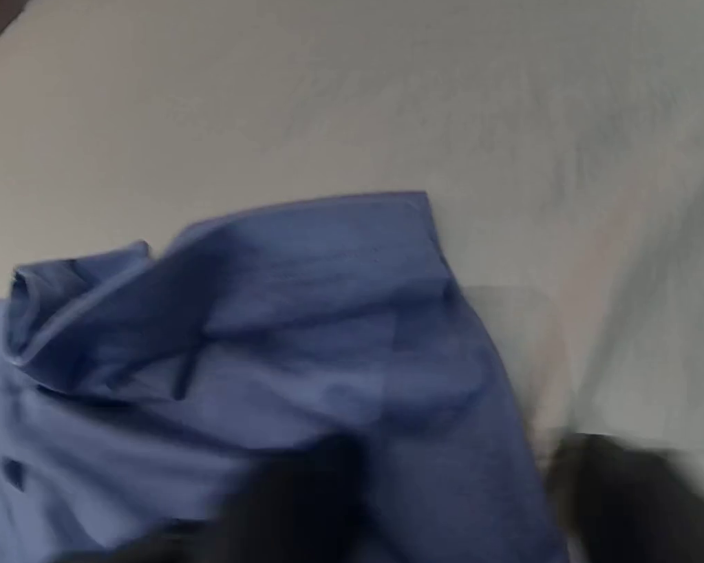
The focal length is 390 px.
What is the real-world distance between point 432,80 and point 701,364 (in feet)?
0.590

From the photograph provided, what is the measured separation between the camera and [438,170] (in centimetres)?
15.3

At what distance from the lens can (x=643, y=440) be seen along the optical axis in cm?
9.3

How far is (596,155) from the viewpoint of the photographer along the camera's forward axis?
0.143 m

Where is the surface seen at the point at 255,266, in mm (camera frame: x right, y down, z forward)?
(-36, -5, 143)

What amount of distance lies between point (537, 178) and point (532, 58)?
0.094 m

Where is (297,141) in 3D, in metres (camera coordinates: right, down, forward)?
(-0.028, -0.064, 0.176)

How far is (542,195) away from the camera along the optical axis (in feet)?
0.457

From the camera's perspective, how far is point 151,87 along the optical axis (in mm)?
233

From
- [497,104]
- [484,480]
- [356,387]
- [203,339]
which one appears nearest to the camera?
[484,480]

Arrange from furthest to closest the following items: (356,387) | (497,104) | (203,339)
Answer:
(497,104) > (203,339) > (356,387)

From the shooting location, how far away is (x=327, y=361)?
127mm

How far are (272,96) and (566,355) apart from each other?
7.43 inches

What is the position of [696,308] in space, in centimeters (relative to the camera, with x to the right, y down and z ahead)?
(12.7, 1.1, 10.5)

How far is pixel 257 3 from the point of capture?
0.865 feet

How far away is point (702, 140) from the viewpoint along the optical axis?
0.136 meters

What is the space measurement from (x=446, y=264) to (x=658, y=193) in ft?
0.338

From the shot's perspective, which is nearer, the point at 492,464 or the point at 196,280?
the point at 492,464

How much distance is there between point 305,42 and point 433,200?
0.151 m

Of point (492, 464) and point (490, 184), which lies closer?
point (492, 464)

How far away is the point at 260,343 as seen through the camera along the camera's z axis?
0.445ft

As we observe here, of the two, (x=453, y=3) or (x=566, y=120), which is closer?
(x=566, y=120)

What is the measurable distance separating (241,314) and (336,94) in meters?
0.119
